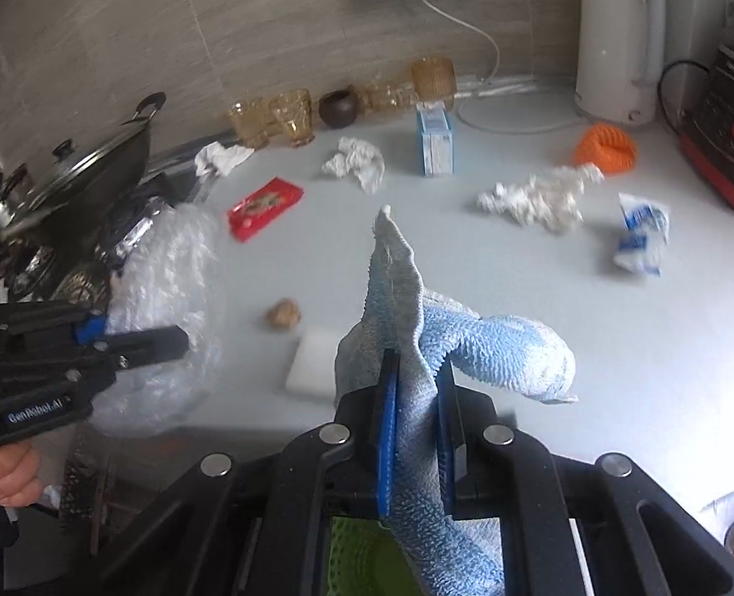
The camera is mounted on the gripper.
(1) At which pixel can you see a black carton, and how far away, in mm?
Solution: I can't answer that: there isn't a black carton in the photo.
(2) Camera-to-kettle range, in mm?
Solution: about 356 millimetres
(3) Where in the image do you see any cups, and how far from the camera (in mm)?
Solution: 292,119, 593 millimetres
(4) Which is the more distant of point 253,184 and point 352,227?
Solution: point 253,184
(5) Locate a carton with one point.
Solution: 436,142
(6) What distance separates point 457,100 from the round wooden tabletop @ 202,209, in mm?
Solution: I can't see the round wooden tabletop here.
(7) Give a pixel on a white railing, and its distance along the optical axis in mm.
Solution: This image doesn't seem to have a white railing in it.
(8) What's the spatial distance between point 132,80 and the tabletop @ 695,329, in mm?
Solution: about 991 millimetres
